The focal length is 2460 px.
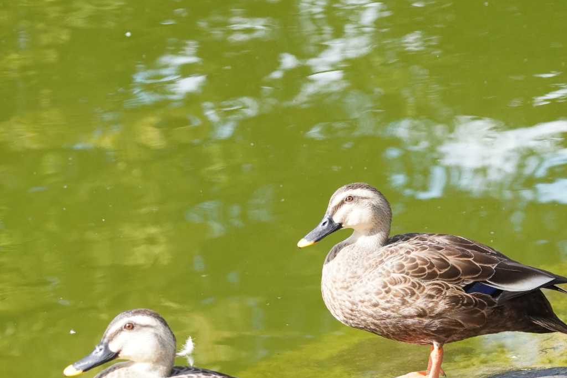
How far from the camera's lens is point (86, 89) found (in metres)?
22.3

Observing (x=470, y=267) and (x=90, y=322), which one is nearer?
(x=470, y=267)

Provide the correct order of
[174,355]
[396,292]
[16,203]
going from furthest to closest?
[16,203], [396,292], [174,355]

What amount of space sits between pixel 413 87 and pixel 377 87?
34 cm

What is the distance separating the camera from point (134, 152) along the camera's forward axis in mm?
19832

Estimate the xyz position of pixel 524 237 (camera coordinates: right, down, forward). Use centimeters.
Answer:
(167, 34, 1708)

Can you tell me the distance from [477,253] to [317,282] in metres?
3.65

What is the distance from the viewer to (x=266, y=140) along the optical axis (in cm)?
1999

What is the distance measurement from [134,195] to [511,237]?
3083mm

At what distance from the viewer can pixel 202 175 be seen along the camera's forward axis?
19.0 meters

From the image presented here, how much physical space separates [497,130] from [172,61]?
4.30 m

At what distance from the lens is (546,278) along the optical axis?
40.6ft

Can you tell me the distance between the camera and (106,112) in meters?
21.3

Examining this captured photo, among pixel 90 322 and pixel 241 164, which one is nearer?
pixel 90 322

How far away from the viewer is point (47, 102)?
2181 cm

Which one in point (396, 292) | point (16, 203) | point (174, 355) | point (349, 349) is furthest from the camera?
point (16, 203)

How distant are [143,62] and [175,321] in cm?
824

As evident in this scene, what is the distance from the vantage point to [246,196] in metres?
18.3

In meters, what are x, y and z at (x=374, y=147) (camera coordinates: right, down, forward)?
(0.73, -0.33, 19.72)

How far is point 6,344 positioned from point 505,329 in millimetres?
3417

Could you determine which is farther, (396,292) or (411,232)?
(411,232)

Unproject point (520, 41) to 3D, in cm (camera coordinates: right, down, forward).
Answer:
(226, -140, 2344)

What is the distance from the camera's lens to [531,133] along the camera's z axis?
20.0m
